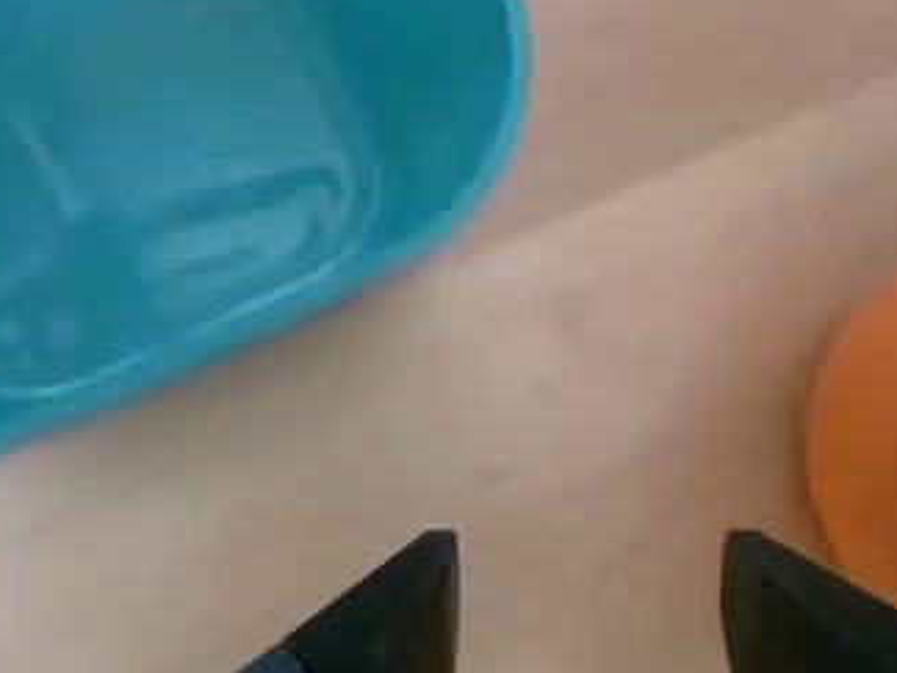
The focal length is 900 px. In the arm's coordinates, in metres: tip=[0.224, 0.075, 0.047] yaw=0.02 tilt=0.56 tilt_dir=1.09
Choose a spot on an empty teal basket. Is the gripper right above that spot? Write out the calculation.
Empty teal basket: pixel (53, 164)
Where the gripper would land: (470, 555)
Offset right in the picture ~ -0.074 m
Offset up in the picture ~ 0.066 m
Picture right, in the arm's axes = (cos(yaw), sin(yaw)) = (cos(0.02), sin(0.02)) = (1.000, 0.020)
Picture up, in the arm's axes = (-sin(yaw), cos(yaw)) = (-0.020, 1.000)
Move = offset right * picture right + offset up * picture up = -0.074 * (1.000, 0.020) + 0.066 * (-0.020, 1.000) = (-0.075, 0.065) m
Target = tip + move = (0.224, 0.075) + (-0.075, 0.065) = (0.149, 0.140) m
Length of the move = sqrt((-0.075)**2 + 0.065**2) = 0.099 m
Lined up (within 0.02 m)? 0.099 >= 0.02, so no
